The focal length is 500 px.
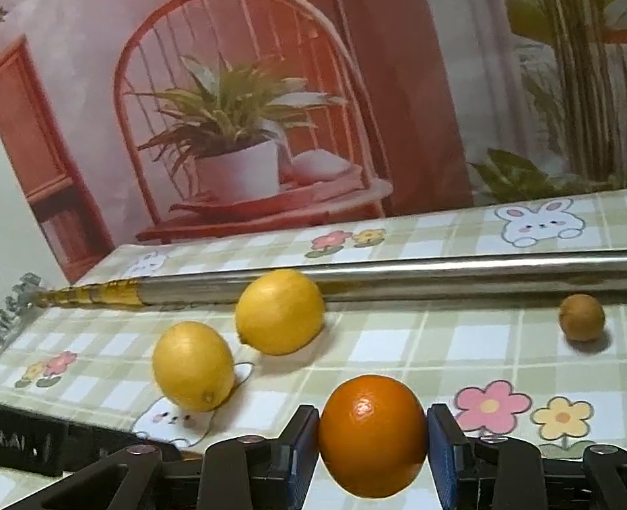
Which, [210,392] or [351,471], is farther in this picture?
[210,392]

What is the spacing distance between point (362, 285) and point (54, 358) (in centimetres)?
34.4

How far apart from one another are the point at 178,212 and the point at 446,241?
553 mm

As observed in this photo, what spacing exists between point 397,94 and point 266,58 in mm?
188

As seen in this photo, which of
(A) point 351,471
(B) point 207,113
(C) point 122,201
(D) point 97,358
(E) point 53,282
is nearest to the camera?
(A) point 351,471

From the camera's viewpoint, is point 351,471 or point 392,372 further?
point 392,372

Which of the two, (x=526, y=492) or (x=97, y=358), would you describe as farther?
(x=97, y=358)

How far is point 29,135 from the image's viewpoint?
2.787 ft

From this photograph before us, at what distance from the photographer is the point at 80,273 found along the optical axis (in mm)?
990

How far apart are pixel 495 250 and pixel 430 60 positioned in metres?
0.33

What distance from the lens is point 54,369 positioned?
0.45 meters

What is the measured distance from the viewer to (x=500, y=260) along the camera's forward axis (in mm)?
312

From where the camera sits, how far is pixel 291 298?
332 millimetres

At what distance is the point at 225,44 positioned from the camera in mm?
670

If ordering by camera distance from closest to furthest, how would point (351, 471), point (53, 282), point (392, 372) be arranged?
point (351, 471)
point (392, 372)
point (53, 282)

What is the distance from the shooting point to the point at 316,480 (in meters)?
0.24

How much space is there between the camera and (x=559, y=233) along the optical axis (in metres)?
0.37

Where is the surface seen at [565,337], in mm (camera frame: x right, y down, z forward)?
(148, 47, 268)

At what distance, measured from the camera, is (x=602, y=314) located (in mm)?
246

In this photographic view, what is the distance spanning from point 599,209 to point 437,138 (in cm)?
30.2

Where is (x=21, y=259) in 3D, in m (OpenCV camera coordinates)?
(-0.861, -0.006, 1.297)

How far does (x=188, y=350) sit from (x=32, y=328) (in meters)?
0.40

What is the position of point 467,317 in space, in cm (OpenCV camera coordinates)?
(10.1, 4.1, 31.9)
